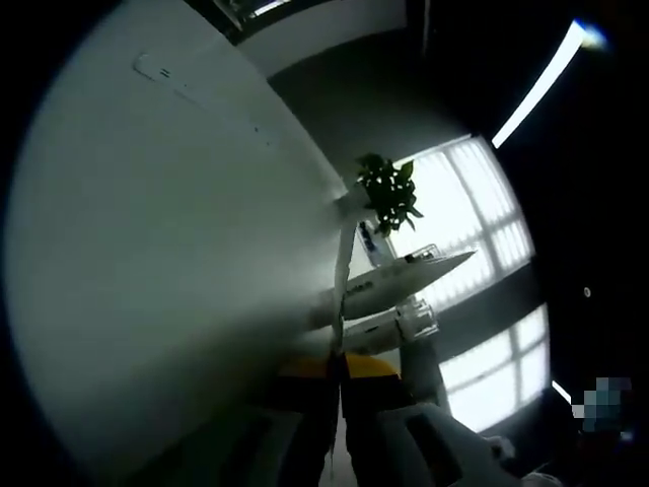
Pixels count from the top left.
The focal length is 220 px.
Give a pixel on a plant, and its distance along the optical axis in cm. If it isn't there, say "N/A".
=> 385,193, 82.0 centimetres
Check which of the spot at pixel 163,312 and the spot at pixel 387,93 is farther from the camera.
=> The spot at pixel 387,93.
From the tube at 407,277, how far is the spot at pixel 310,117 in cm? If it isn't there, say "N/A".
=> 266.3 centimetres.
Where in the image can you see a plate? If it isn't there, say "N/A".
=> N/A
